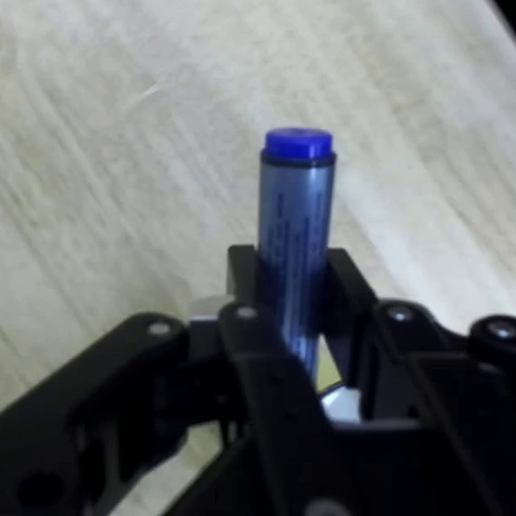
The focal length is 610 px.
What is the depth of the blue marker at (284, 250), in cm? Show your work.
Real size ≈ 1.7 cm
Opposite edges: (258, 248), (326, 254)
Size in pixels = √((326 − 258)² + (254 − 248)²) = 68 px
Depth = focal length × real size / size in pixels = 610 × 1.7 / 68 = 15.2 cm
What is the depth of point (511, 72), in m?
0.362
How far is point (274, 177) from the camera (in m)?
0.152
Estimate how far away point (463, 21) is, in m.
0.360
